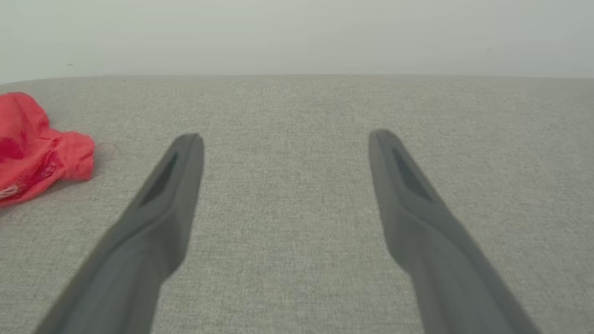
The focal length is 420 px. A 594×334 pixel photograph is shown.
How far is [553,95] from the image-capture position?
1.398 ft

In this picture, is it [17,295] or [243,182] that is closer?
[17,295]

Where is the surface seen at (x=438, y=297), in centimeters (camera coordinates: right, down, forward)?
(2.2, 2.0, 6.8)

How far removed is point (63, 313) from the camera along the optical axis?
65 millimetres

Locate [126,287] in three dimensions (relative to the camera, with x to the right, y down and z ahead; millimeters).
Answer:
(-28, 19, 71)

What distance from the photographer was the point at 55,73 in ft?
2.26

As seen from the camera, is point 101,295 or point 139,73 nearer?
point 101,295

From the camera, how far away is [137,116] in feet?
1.28

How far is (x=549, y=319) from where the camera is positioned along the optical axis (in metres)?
0.22

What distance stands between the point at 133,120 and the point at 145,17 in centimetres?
31.6

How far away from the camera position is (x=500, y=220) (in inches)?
10.78

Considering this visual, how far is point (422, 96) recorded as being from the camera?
0.42m

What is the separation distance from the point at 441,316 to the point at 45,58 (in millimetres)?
777

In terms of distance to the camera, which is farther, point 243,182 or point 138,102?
point 138,102

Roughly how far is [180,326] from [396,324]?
0.11 m

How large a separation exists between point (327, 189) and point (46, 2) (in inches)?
22.94

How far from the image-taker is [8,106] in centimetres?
34.8

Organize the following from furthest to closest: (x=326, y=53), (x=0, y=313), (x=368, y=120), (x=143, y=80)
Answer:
(x=326, y=53) > (x=143, y=80) > (x=368, y=120) > (x=0, y=313)

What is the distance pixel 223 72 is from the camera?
0.68 metres

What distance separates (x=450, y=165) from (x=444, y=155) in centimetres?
1.4

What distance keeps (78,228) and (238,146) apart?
129 mm

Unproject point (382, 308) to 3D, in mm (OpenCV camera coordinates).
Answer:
(45, 74, 229)

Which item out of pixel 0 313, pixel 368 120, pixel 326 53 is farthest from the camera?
pixel 326 53
